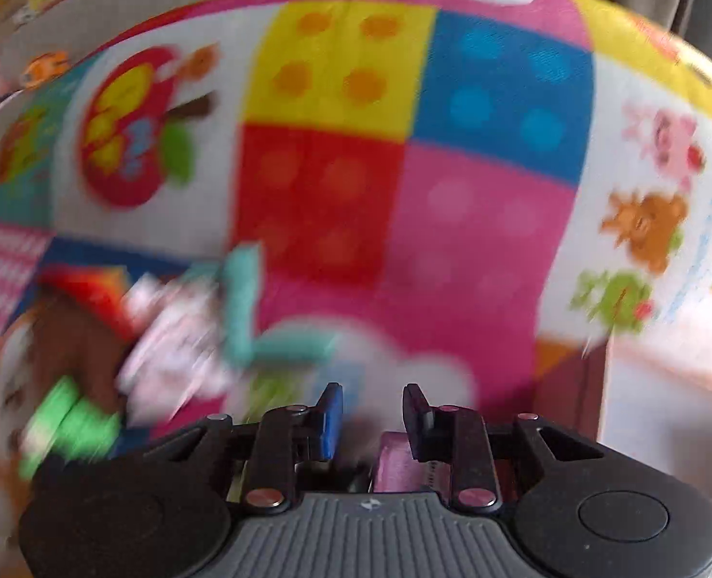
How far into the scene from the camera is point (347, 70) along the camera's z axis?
0.558 feet

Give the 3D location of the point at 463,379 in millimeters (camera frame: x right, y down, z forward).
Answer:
(53, 44, 168)

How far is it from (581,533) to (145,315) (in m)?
0.171

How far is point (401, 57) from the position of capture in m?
0.164

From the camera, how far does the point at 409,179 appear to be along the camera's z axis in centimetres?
18.3

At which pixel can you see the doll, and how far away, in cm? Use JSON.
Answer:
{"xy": [76, 368], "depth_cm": 11.5}

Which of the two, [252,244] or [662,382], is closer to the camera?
[662,382]

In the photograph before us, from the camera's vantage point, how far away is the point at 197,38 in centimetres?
18.0

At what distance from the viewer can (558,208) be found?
17.3 centimetres

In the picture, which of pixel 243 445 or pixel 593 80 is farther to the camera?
pixel 593 80

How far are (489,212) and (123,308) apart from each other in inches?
7.49

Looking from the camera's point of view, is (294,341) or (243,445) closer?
(243,445)

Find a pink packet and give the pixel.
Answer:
(397, 464)

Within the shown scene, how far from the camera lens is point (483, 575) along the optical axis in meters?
0.035

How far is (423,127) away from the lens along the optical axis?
0.173 m

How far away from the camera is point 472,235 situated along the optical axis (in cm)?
18.8

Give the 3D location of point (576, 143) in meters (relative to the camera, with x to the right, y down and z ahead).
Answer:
(0.119, -0.082, 0.158)

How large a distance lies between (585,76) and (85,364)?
289mm

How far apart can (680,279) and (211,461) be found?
10.87 inches
